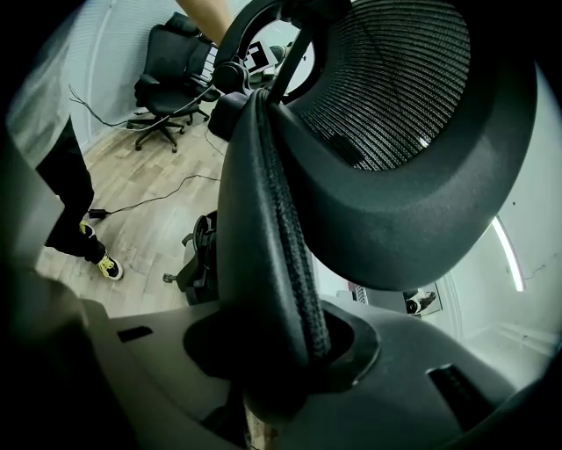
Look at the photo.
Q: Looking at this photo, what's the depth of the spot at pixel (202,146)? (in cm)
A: The estimated depth of the spot at pixel (202,146) from the camera is 135.7 centimetres.
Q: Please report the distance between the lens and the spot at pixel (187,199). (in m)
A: Seen from the camera, the spot at pixel (187,199) lies at a depth of 1.002 metres.
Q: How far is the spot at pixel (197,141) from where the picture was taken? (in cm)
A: In camera coordinates, the spot at pixel (197,141) has a depth of 132.3 centimetres.
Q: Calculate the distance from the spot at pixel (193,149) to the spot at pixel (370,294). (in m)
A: From the spot at pixel (193,149) to the spot at pixel (370,294) it is 2.135 metres.
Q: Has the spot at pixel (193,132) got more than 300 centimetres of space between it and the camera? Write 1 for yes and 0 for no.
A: 0
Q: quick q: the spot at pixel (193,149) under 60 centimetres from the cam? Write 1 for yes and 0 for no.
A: 0
